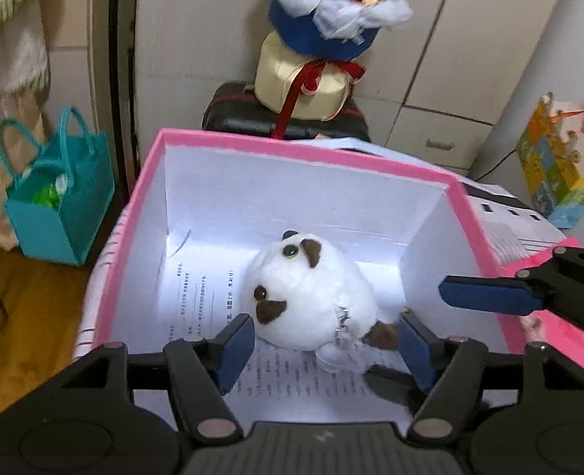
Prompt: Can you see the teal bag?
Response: yes

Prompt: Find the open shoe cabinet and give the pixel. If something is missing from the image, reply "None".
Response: None

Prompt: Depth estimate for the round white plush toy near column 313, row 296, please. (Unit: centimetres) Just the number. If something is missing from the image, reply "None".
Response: 20.5

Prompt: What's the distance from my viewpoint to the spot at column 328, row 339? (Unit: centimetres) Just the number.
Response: 21.0

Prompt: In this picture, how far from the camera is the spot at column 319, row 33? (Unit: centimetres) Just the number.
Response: 53.0

